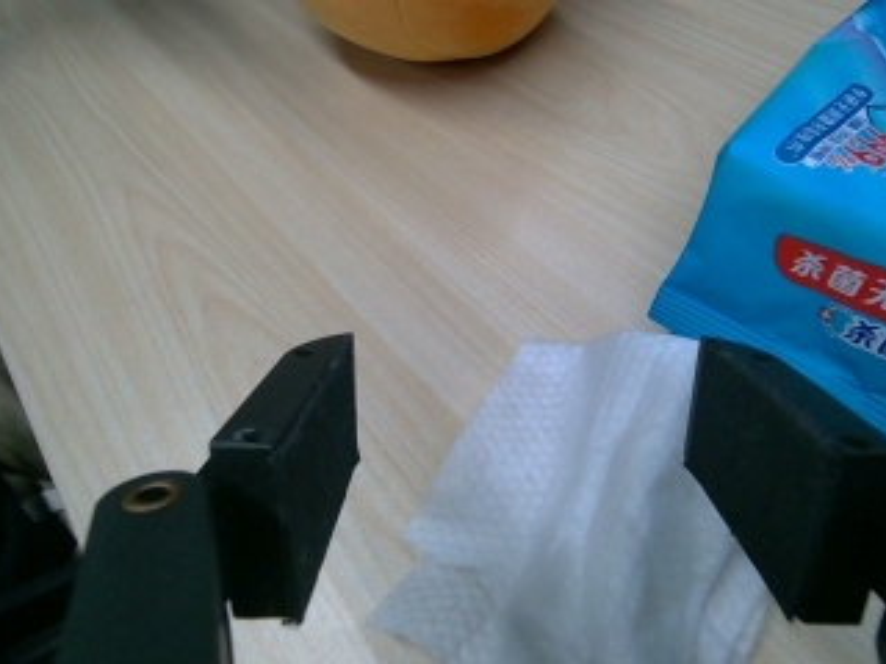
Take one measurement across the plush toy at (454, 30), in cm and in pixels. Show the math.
Physical size ≈ 8.4 cm
Opposite edges: (330, 30), (532, 30)
Size in pixels = 532 - 330 = 202 px
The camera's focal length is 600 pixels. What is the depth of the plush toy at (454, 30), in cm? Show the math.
Distance = focal length * physical size / size in pixels = 600 * 8.4 / 202 = 25.0 cm
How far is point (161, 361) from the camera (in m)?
0.202
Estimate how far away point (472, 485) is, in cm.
15.6
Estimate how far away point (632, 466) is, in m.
0.131
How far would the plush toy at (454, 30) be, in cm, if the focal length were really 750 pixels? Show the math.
Distance = focal length * physical size / size in pixels = 750 * 8.4 / 202 = 31.2 cm
